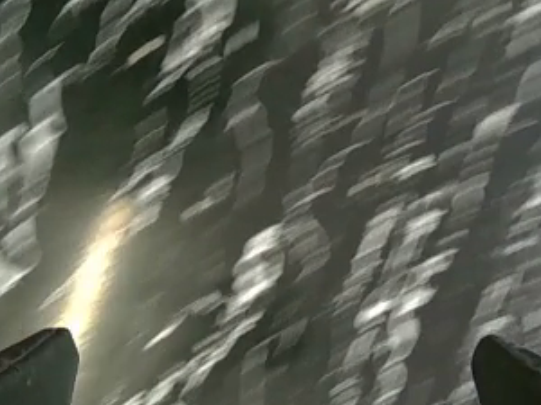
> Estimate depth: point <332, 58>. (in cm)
44.6 cm
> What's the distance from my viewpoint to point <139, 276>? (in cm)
38.3 cm
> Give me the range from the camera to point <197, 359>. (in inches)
16.6 in
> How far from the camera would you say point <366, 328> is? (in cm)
52.8 cm
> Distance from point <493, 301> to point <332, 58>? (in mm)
323 mm
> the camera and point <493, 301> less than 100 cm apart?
Yes
